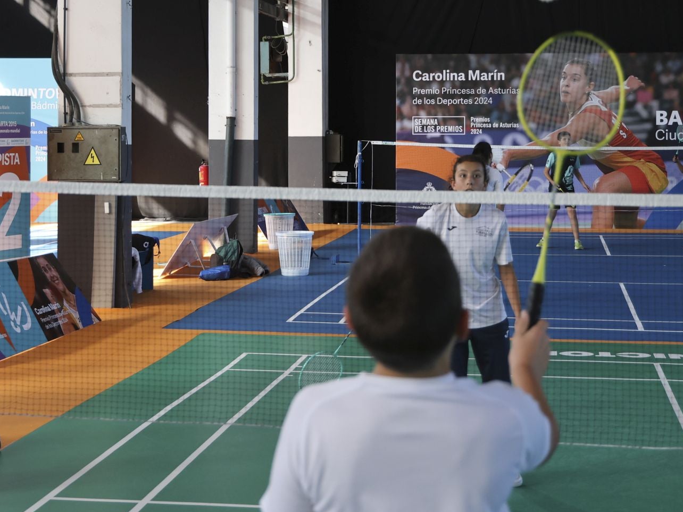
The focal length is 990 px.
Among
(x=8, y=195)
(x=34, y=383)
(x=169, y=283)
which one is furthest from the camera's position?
(x=169, y=283)

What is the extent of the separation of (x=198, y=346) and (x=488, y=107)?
1440 cm

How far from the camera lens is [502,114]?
73.9ft

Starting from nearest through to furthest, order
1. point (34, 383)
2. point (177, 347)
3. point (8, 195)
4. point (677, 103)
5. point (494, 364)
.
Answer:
1. point (494, 364)
2. point (34, 383)
3. point (177, 347)
4. point (8, 195)
5. point (677, 103)

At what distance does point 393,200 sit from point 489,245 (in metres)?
1.11

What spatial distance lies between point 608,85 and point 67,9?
12187 millimetres

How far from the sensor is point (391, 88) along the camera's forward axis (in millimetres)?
24081

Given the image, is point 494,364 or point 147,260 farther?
point 147,260

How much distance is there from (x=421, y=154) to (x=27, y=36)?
413 inches

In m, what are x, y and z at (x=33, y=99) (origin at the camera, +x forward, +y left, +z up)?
(22.46, 7.07, 3.59)

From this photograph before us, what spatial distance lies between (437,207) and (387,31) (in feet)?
62.3

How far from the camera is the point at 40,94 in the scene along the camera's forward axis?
22.6 metres

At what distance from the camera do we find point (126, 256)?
12.1 m

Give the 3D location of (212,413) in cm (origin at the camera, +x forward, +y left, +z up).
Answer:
(716, 94, -114)

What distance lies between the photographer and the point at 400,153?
22990 millimetres

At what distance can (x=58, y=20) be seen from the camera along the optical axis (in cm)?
1166

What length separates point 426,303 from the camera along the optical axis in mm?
1665

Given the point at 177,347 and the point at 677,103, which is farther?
the point at 677,103

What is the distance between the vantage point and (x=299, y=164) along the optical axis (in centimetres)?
2284

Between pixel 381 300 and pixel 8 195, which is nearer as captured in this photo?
pixel 381 300

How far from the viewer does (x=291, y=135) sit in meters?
22.8

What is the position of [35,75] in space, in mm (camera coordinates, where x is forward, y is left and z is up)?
(22713, 7111, 4188)

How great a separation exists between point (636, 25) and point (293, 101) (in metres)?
8.02
